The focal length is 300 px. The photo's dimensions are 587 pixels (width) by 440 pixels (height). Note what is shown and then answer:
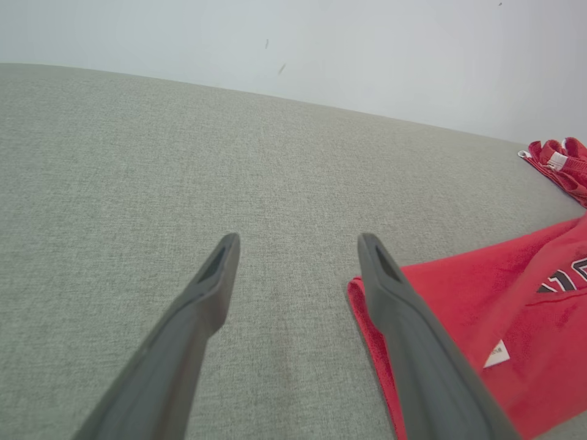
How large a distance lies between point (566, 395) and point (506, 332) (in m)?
0.055

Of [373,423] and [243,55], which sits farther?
[243,55]

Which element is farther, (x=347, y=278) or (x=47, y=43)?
(x=47, y=43)

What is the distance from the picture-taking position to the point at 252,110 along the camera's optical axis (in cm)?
35.6

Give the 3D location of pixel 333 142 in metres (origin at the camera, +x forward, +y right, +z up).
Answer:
(0.337, 0.046, 0.089)

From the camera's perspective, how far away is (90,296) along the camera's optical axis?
167 mm

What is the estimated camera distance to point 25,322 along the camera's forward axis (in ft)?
0.493

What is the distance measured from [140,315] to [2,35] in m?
0.514

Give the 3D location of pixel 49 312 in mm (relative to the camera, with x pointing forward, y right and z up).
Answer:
(157, -130, -50)

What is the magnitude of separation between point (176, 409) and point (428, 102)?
2.291ft

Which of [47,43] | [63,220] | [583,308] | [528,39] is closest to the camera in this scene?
[63,220]

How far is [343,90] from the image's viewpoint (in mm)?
564

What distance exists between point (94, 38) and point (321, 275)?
0.492m

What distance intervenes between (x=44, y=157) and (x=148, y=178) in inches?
3.26

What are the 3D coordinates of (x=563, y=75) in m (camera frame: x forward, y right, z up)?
(0.628, 0.614, 0.328)

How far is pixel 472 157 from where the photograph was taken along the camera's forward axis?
410mm

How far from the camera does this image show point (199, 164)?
0.260 metres

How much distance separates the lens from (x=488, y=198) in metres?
0.332

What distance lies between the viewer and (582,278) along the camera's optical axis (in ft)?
0.846

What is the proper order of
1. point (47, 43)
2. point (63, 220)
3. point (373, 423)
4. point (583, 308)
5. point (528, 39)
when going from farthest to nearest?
point (528, 39) → point (47, 43) → point (583, 308) → point (63, 220) → point (373, 423)

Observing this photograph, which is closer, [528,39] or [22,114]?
[22,114]

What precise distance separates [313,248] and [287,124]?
185 millimetres

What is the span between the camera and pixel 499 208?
0.323m
